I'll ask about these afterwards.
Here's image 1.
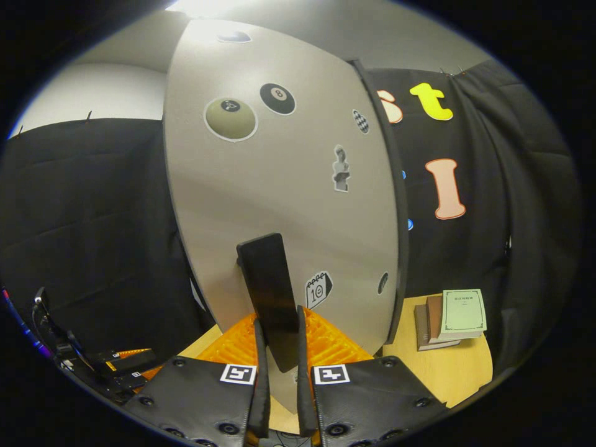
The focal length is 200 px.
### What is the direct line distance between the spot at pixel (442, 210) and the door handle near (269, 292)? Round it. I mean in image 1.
Roughly 85 centimetres

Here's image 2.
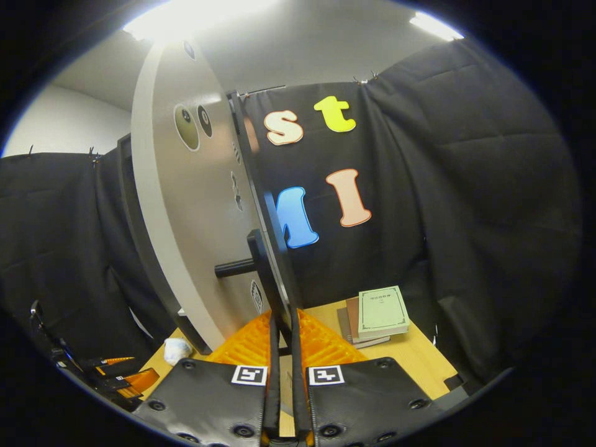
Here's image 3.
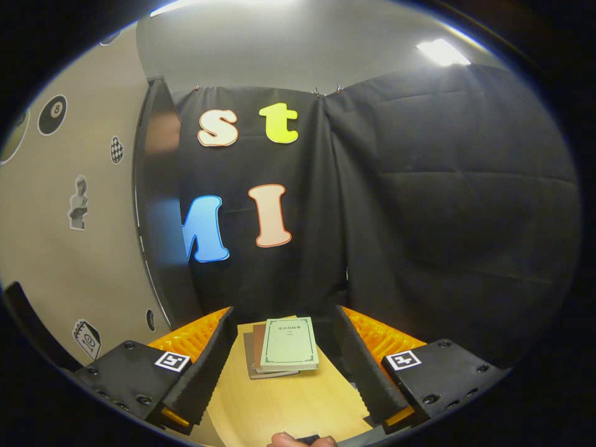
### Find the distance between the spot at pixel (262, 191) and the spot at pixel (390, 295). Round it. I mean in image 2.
Roughly 64 centimetres

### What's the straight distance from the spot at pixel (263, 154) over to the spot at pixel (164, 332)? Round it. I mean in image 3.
Roughly 85 centimetres

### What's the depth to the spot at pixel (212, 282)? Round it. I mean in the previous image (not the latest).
Roughly 11 centimetres

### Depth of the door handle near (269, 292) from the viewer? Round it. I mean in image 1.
Roughly 12 centimetres

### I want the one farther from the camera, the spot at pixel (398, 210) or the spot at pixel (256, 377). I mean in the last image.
The spot at pixel (398, 210)

